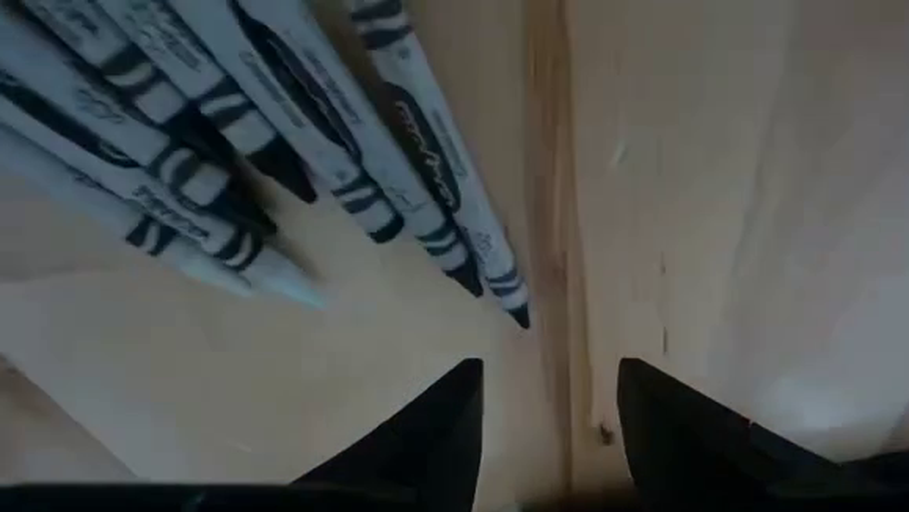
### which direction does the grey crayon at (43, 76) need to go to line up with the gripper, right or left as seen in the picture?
right

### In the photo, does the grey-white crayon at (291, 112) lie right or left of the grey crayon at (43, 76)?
right

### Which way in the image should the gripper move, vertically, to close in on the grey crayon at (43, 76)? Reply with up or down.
up

